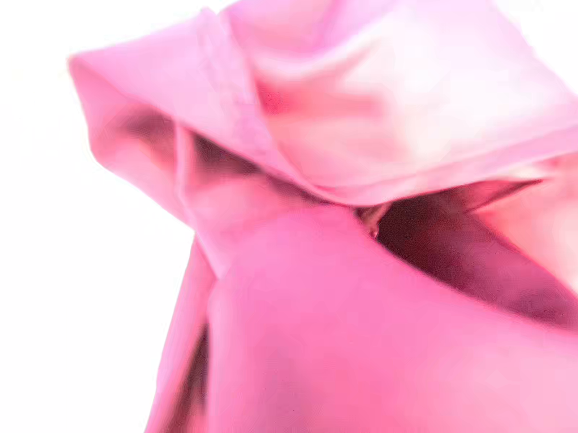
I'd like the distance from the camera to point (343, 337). 7.3 cm.
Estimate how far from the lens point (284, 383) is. 7.1 cm.
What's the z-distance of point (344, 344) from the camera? 7.2 cm.
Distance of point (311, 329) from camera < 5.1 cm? No.
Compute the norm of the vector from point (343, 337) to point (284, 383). 2.0 cm.
